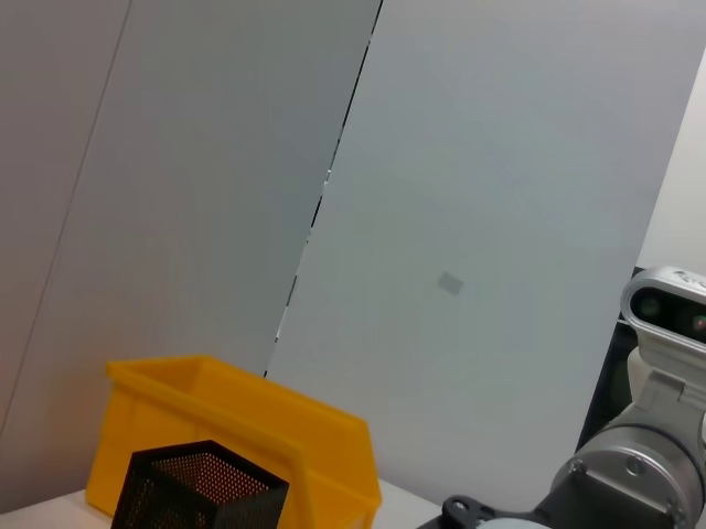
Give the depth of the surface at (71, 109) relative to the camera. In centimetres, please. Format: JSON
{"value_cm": 50.0}
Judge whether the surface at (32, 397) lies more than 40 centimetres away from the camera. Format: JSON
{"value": true}
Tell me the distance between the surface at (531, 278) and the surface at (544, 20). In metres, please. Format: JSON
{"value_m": 0.317}
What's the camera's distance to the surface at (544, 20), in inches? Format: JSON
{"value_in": 32.7}
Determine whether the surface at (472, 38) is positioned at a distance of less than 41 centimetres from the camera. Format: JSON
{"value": false}
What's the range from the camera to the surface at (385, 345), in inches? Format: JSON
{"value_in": 34.1}
